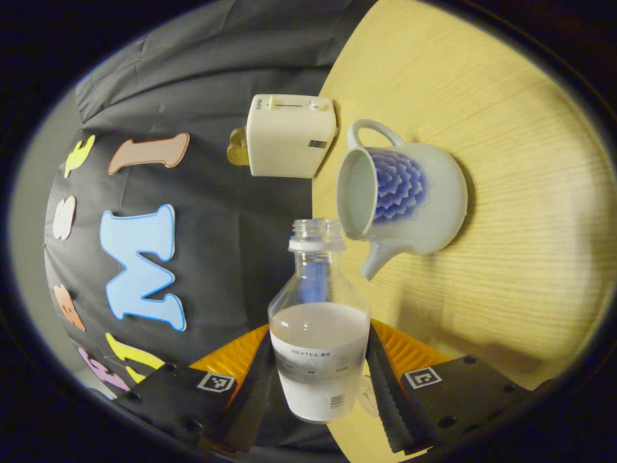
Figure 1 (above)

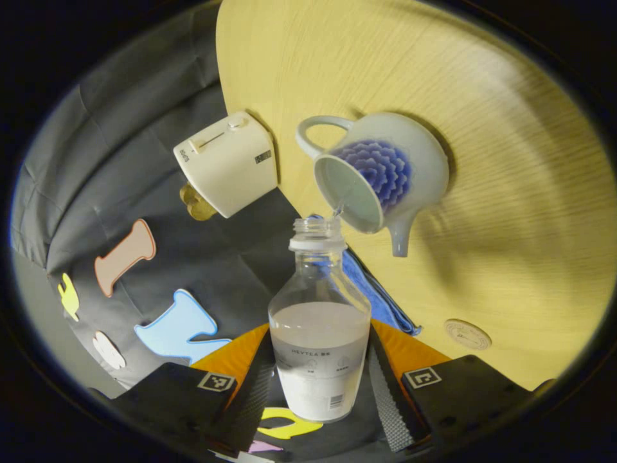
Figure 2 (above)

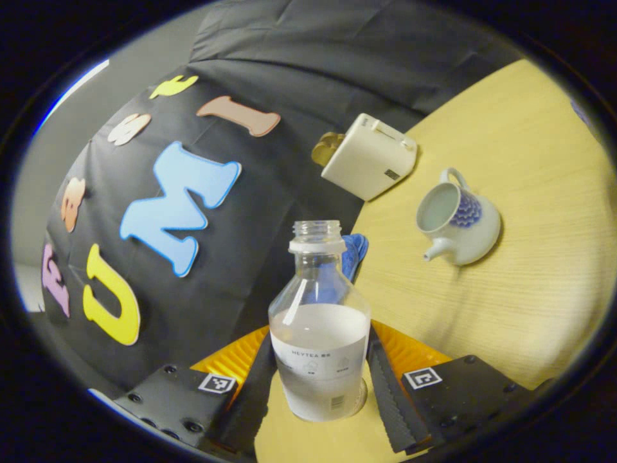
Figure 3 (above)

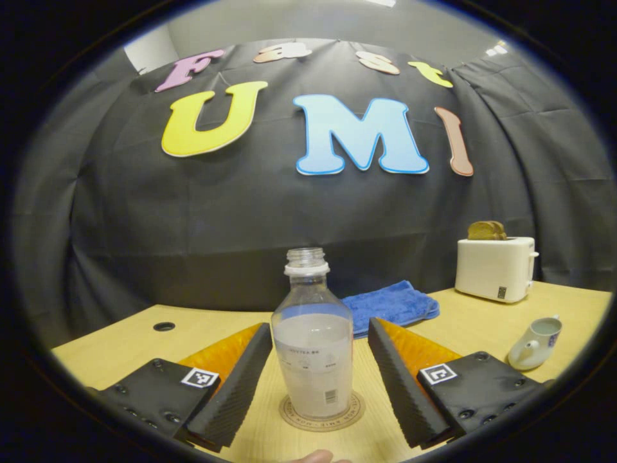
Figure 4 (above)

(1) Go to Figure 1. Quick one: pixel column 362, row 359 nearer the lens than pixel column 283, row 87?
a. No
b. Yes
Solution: b. Yes
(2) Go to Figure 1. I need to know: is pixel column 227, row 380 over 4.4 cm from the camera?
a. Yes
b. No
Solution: a. Yes
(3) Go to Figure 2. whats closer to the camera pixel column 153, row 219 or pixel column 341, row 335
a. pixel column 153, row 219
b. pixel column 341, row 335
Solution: b. pixel column 341, row 335
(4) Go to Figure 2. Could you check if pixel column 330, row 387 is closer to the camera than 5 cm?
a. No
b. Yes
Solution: a. No
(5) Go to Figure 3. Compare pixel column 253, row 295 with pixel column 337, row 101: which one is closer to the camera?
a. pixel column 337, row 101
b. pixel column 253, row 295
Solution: b. pixel column 253, row 295
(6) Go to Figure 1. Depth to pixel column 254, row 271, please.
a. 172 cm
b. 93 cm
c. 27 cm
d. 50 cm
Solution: d. 50 cm
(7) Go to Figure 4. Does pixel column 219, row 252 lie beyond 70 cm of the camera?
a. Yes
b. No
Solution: b. No
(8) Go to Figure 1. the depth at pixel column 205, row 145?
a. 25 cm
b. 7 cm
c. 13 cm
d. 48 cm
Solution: d. 48 cm
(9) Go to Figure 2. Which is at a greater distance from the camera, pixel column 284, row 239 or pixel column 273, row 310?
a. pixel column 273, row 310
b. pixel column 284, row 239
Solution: b. pixel column 284, row 239
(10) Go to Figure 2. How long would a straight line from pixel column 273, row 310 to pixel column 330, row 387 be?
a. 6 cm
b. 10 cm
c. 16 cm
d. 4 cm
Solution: a. 6 cm
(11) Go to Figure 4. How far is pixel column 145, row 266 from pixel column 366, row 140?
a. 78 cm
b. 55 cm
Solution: a. 78 cm
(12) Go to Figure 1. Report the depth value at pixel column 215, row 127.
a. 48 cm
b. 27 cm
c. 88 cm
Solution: a. 48 cm
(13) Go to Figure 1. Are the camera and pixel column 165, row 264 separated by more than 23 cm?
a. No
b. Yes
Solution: b. Yes
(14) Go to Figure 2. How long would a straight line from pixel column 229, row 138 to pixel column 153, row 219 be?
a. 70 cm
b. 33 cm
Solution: b. 33 cm
